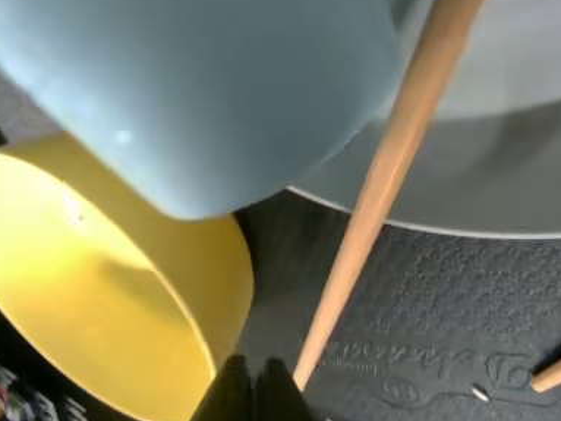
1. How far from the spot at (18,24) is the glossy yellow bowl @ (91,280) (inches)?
approximately 6.7 inches
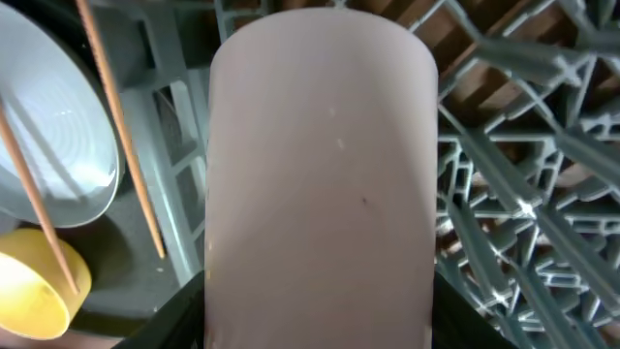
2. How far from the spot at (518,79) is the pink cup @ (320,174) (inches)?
approximately 6.4 inches
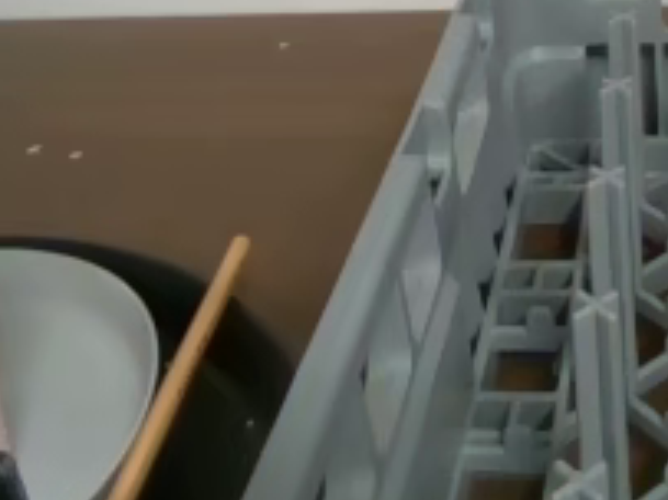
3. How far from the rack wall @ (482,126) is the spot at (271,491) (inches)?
approximately 7.6 inches
